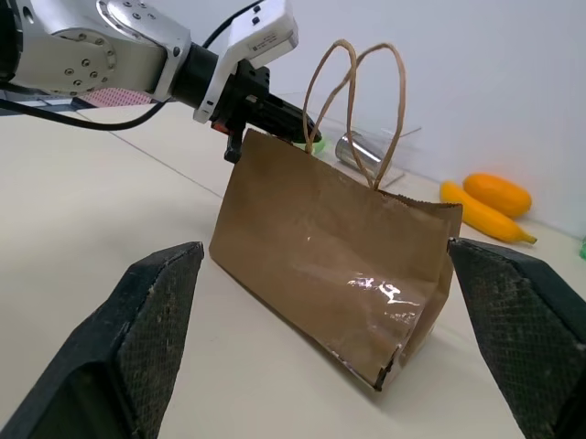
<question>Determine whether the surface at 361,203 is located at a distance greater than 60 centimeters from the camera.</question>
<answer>no</answer>
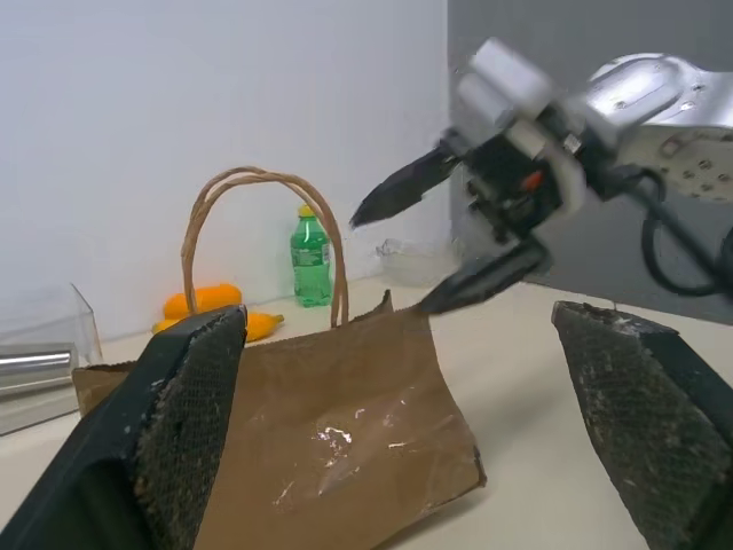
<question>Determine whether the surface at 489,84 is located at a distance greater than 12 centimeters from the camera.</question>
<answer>yes</answer>
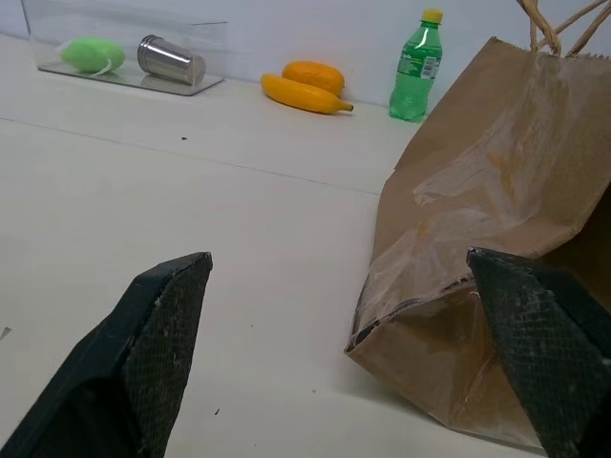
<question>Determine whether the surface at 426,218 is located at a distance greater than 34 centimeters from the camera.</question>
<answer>no</answer>
